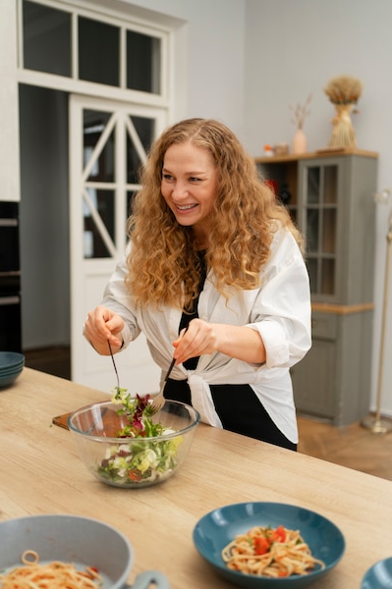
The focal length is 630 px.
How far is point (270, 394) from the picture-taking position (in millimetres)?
1881

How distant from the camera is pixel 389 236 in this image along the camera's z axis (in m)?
4.39

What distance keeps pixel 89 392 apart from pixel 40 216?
523 centimetres

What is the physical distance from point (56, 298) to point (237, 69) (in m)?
3.27

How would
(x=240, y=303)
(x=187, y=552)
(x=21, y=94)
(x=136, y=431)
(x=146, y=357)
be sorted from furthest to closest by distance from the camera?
(x=21, y=94), (x=146, y=357), (x=240, y=303), (x=136, y=431), (x=187, y=552)

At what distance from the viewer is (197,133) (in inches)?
71.6

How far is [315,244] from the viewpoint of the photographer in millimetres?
4712

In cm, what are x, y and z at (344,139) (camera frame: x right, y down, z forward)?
(107, -112, 454)

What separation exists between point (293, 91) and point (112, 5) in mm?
1585

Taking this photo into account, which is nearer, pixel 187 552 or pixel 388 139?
pixel 187 552

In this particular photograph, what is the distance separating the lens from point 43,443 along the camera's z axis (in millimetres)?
1587

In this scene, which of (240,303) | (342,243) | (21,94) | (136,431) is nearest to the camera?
(136,431)

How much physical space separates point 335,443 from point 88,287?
216cm

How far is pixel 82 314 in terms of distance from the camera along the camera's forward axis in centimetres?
483

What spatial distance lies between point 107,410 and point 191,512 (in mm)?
381

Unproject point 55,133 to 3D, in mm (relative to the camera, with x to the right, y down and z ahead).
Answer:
(-1576, -1802, 7033)

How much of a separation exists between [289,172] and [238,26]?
1.42 meters

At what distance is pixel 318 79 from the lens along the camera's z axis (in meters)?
4.98

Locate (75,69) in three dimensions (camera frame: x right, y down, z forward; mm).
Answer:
(-884, -1650, 4585)

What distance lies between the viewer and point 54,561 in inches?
39.7

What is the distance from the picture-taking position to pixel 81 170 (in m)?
4.72

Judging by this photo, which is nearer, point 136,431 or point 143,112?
point 136,431
